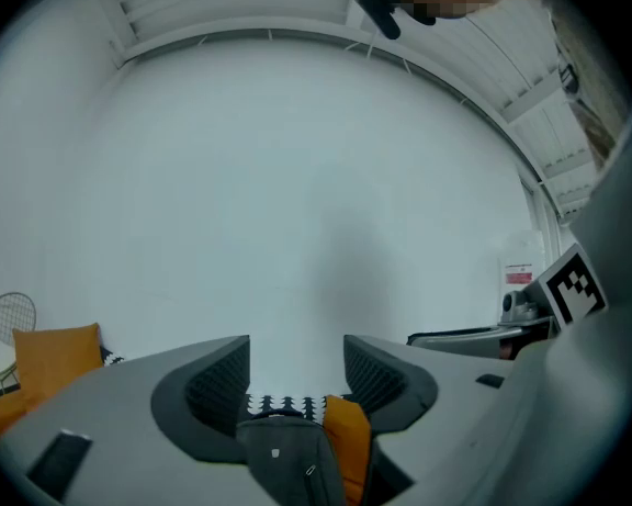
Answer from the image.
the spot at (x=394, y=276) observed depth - 23 inches
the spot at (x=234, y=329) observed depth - 18 inches
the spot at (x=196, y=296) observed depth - 17 inches
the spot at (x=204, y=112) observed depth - 20 inches
